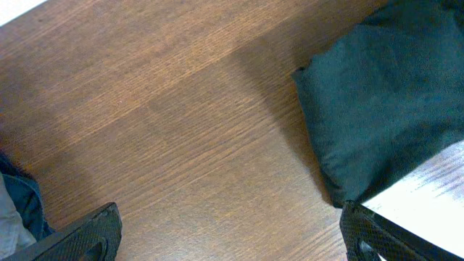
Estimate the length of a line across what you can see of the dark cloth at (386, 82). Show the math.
Real span ≈ 16.7 cm
Edges: (353, 30), (432, 155)
Span in pixels = √((432 - 353)² + (155 - 30)²) = 148 px
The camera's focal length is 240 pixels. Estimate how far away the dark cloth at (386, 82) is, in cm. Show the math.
Depth = focal length · real span / span in pixels = 240 · 16.7 / 148 = 27.1 cm
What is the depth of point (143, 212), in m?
0.270
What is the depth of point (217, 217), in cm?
27.4
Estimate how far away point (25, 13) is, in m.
0.253
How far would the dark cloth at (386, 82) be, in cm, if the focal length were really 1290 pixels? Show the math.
Depth = focal length · real span / span in pixels = 1290 · 16.7 / 148 = 145.6 cm
